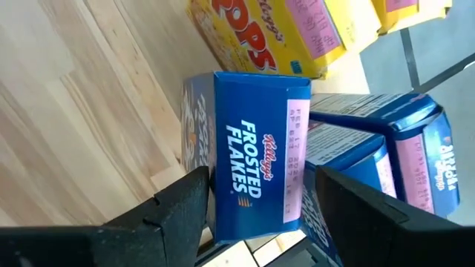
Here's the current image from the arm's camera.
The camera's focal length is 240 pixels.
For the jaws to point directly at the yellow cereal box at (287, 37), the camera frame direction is up.
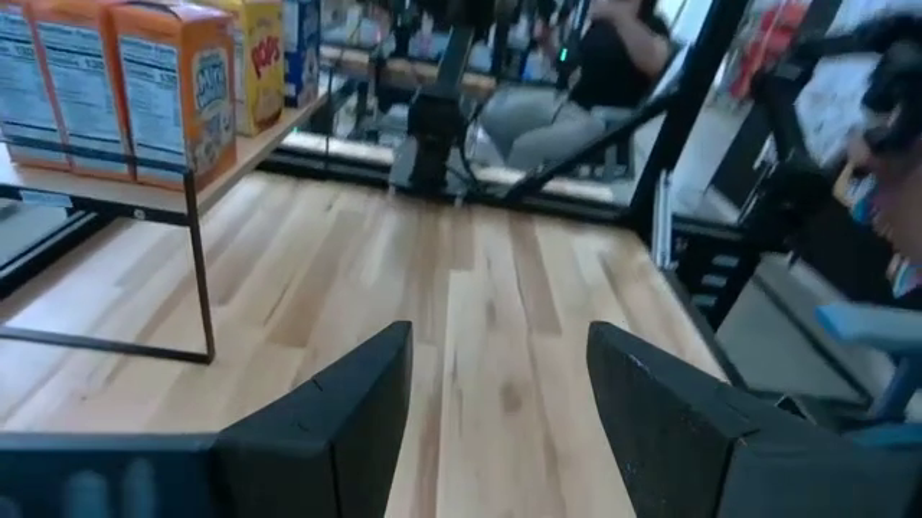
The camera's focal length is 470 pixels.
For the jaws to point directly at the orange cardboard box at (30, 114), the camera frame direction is up.
